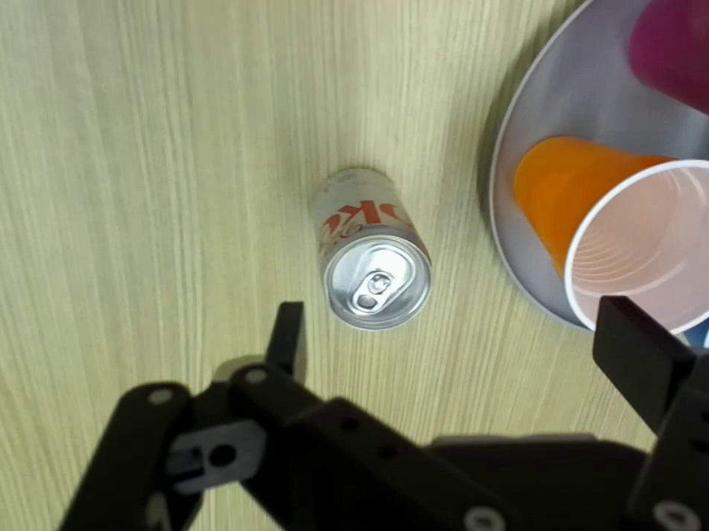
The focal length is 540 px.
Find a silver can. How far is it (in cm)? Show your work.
Pixel: (372, 251)
Opposite edges: (320, 260), (419, 236)
Size in pixels = sqrt((419 - 320)^2 + (260 - 236)^2) = 102 px
Real size: about 4.9 cm
Depth = focal length * real size / size in pixels = 540 * 4.9 / 102 = 25.9 cm
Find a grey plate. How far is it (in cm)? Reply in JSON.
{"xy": [583, 98], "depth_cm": 33.2}
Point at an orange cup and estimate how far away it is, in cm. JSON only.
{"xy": [572, 168], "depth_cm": 28.5}
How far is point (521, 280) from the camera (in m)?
0.386
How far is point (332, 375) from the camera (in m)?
0.424
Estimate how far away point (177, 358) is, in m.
0.407
